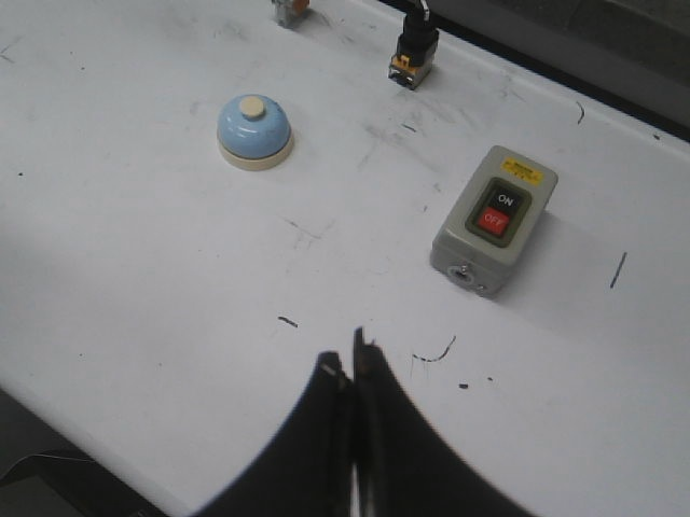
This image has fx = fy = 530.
the grey switch box located at 480,241 est. width (cm): 5.4
the grey switch box located at 480,241 size along longest axis (cm): 10.7
the grey switch box located at 480,241 depth (from camera) (cm): 36.2
